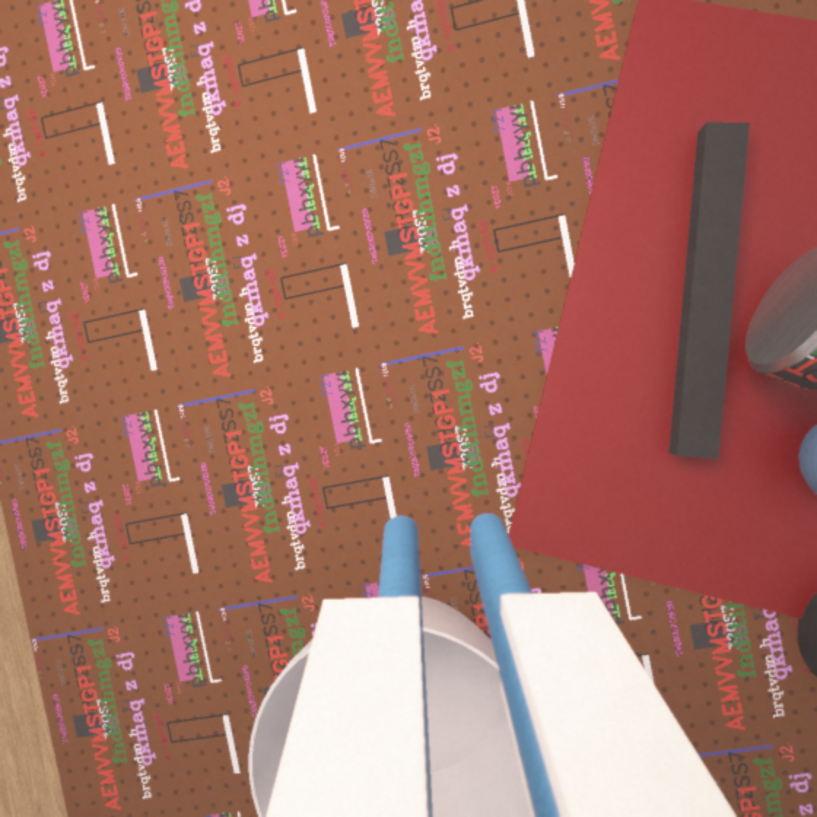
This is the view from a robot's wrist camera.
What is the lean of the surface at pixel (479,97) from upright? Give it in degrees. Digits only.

90

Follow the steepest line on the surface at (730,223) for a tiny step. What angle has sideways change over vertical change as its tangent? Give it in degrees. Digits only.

90

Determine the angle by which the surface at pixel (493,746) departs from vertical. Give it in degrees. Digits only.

18

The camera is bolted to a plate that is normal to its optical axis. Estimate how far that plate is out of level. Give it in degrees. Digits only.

5

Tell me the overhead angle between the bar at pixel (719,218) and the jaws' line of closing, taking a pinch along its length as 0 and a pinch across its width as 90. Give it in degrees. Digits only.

85

